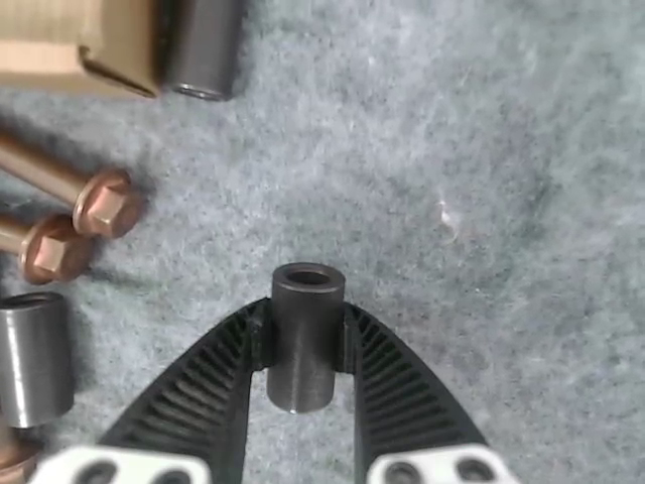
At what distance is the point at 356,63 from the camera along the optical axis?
126 millimetres

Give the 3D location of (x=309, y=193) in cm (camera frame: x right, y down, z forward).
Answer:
(-0.2, -1.3, 13.1)

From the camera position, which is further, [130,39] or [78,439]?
[78,439]

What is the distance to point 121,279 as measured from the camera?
0.447 ft

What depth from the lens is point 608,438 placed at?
136 millimetres

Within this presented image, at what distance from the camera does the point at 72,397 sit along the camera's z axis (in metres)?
0.134

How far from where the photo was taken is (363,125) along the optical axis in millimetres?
128

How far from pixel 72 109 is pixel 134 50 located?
4.0 cm

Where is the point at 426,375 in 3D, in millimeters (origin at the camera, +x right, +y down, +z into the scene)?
(23, 29, 97)

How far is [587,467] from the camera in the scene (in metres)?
0.137

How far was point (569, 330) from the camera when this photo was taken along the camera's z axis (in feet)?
0.434

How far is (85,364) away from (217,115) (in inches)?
3.36

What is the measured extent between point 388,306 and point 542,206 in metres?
0.051

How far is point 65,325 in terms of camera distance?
13.2 cm

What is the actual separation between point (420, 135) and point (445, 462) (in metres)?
0.084

